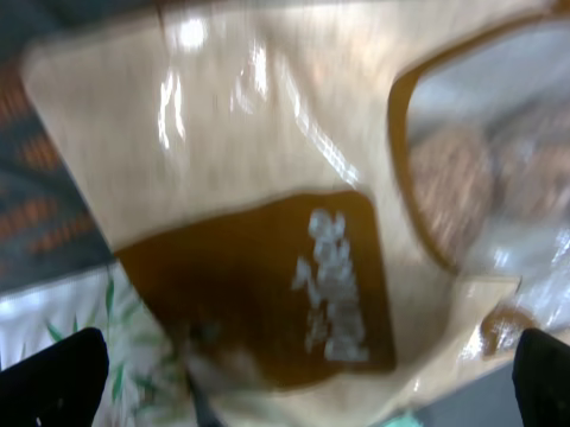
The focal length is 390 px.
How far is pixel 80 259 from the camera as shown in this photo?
0.510 feet

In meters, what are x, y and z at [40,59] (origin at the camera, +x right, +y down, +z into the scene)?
(-0.045, -0.029, 0.074)

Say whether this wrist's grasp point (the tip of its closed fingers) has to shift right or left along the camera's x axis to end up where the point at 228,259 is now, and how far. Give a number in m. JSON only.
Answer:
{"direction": "left", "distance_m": 0.019}

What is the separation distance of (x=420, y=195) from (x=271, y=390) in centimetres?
8.3

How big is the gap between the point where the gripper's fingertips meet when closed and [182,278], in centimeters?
3.8

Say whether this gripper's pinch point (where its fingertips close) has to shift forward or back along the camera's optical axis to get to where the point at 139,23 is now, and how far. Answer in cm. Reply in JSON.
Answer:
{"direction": "back", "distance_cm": 1.7}

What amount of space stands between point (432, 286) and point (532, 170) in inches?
1.91

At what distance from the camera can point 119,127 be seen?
85mm

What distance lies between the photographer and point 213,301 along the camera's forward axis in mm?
113

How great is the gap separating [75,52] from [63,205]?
0.06 meters

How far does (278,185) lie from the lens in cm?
9.7

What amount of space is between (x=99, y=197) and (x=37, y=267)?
8.0 centimetres

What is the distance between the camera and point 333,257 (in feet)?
0.35

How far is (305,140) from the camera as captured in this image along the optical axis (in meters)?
0.10

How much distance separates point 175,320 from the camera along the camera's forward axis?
0.393 feet

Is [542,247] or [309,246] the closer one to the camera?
[309,246]

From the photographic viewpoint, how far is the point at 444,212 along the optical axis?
11.0 cm

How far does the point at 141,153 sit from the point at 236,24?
3.6 cm

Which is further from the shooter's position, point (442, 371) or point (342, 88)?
point (442, 371)

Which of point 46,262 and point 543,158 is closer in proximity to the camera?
point 543,158

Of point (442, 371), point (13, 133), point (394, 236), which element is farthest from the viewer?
point (442, 371)

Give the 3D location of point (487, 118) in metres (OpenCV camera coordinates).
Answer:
(0.060, -0.028, 0.111)

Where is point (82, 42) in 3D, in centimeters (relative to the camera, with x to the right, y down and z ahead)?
(-3.9, -3.3, 7.5)

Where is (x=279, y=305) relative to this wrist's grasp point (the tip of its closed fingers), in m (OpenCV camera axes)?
(-0.006, -0.007, 0.019)

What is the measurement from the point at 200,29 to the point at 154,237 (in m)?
0.05

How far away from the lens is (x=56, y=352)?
0.08 meters

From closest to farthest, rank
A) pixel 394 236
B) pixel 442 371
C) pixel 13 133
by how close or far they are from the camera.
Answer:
pixel 13 133
pixel 394 236
pixel 442 371
